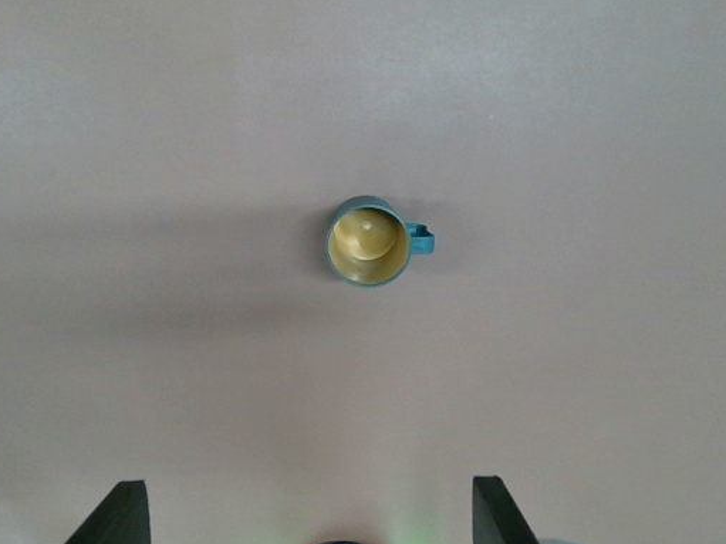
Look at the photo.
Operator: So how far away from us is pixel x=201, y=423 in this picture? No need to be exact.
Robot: Around 681 mm
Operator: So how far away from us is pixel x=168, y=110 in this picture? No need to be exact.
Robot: Around 581 mm
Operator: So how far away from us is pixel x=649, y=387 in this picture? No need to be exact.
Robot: Around 673 mm
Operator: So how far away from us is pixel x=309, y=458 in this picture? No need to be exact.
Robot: Around 696 mm
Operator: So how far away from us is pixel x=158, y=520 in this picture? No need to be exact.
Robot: Around 720 mm
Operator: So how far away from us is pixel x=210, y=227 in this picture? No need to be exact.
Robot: Around 615 mm
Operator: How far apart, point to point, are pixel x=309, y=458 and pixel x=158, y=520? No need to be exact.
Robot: Around 230 mm
